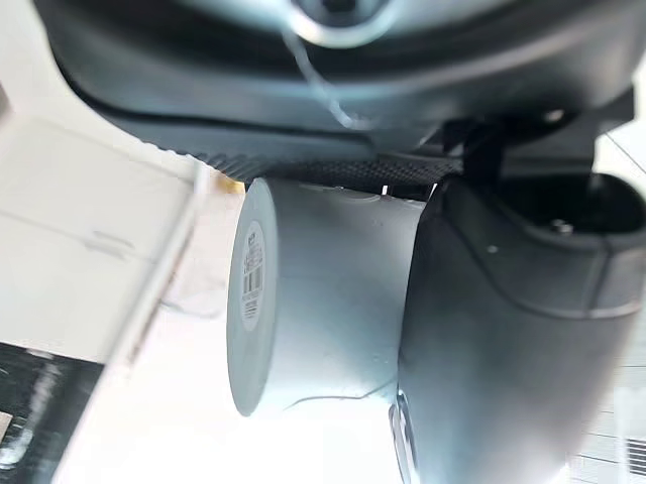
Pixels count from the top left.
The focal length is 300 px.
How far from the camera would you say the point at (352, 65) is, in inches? ~1.7 inches
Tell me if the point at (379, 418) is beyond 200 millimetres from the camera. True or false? False
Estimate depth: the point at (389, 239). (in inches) ~3.0 inches
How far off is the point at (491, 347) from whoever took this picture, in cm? ~5.3 centimetres
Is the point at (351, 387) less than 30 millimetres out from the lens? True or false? False
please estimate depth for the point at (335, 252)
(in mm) ~71 millimetres
